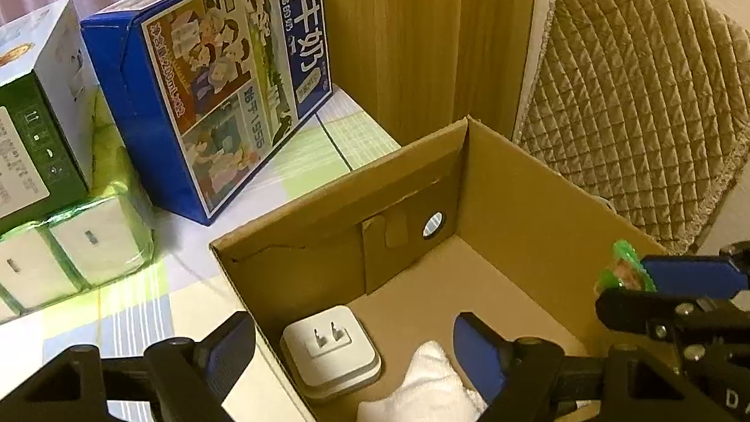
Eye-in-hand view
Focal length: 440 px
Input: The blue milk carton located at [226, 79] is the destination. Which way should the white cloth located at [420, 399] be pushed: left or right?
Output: Left
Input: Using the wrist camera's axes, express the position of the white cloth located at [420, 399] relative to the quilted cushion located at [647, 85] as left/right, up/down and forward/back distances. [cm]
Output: Left: 41.1 centimetres, then down: 31.2 centimetres, then back: 30.1 centimetres
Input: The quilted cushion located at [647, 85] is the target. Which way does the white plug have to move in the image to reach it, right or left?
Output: Right
